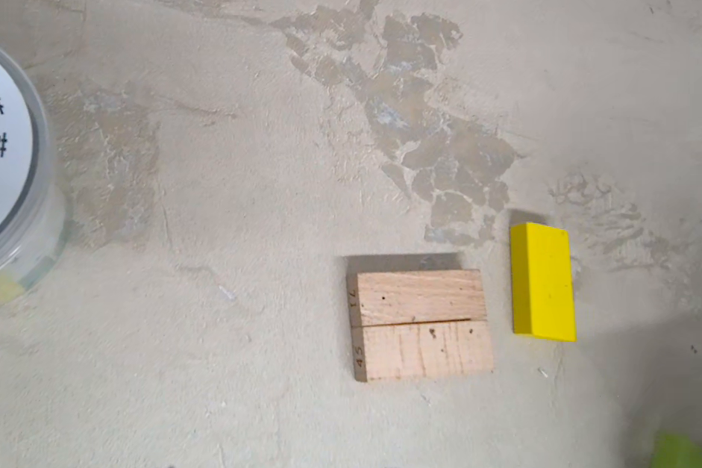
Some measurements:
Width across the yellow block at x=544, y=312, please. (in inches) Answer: 1.4
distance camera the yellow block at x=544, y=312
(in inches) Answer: 11.1
